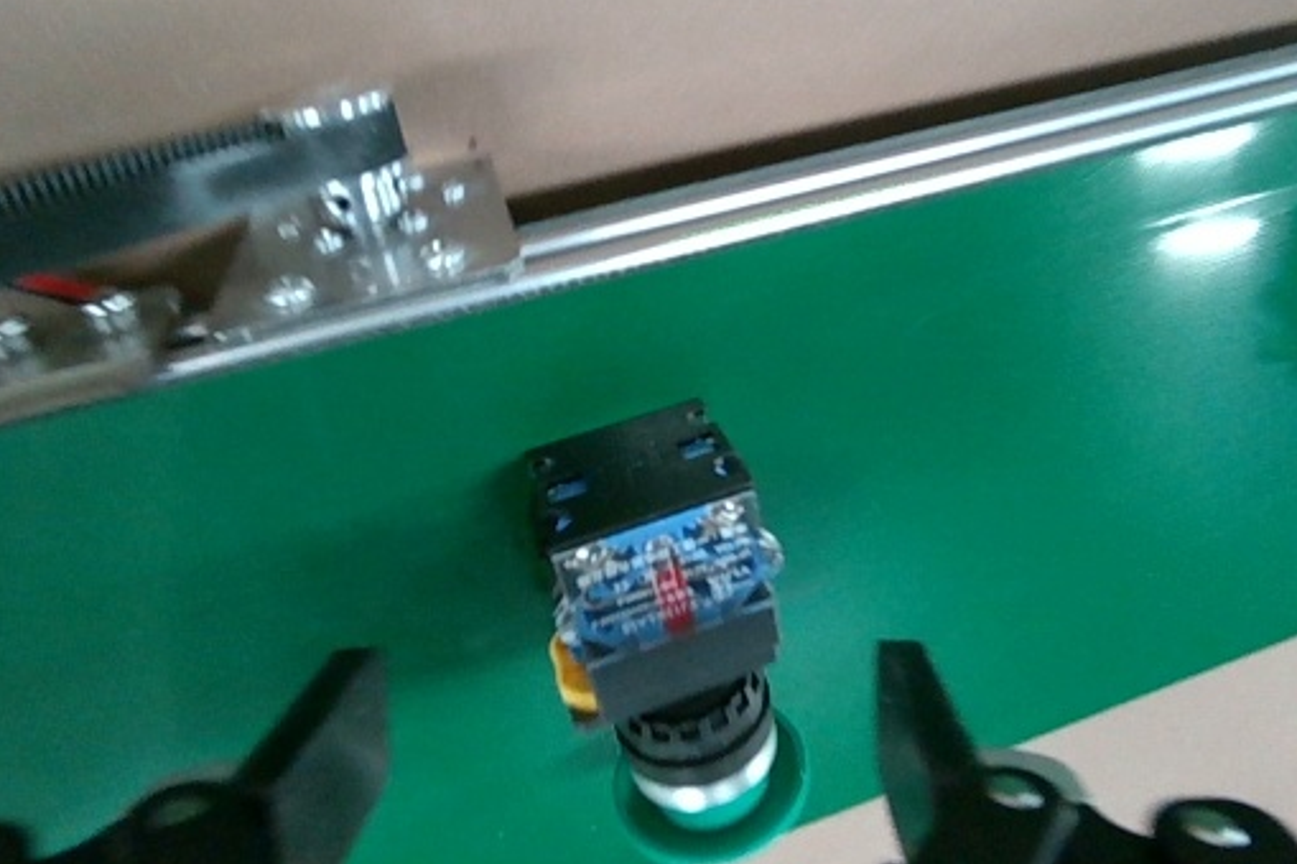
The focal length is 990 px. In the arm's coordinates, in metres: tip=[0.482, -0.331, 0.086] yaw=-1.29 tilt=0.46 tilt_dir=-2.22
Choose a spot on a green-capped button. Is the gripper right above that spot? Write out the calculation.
Green-capped button: pixel (651, 582)
Going straight down, the gripper lands at: (634, 680)
Offset right in the image ≈ 0.003 m
Offset up in the image ≈ 0.019 m
Image right, in the arm's axes = (cos(yaw), sin(yaw)) = (cos(-1.29), sin(-1.29)) = (0.277, -0.961)
Image up, in the arm's axes = (-sin(yaw), cos(yaw)) = (0.961, 0.277)
Move = offset right · image right + offset up · image up = 0.003 · (0.277, -0.961) + 0.019 · (0.961, 0.277) = (0.019, 0.002) m
Target = tip + move = (0.482, -0.331) + (0.019, 0.002) = (0.501, -0.329) m
Distance to move = √(0.019² + 0.002²) = 0.019 m
Lined up (within 0.02 m)? 0.019 < 0.02, so yes
